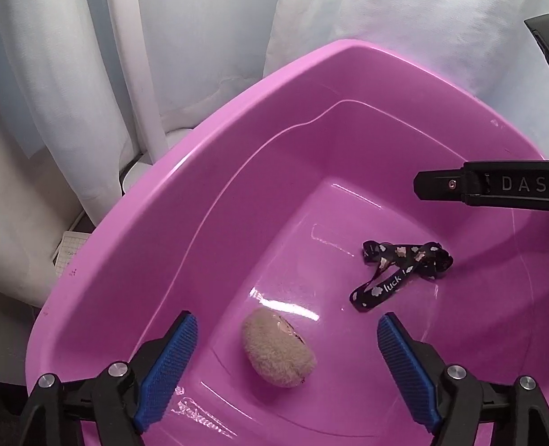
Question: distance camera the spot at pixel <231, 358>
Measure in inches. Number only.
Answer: 9.3

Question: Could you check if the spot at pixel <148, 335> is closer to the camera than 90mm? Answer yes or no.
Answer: No.

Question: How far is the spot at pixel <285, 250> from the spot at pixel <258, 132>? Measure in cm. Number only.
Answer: 16.3

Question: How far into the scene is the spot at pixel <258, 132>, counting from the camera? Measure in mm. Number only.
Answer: 162

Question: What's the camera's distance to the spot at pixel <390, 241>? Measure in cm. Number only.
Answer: 31.3

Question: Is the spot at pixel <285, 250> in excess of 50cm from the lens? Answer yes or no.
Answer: No.

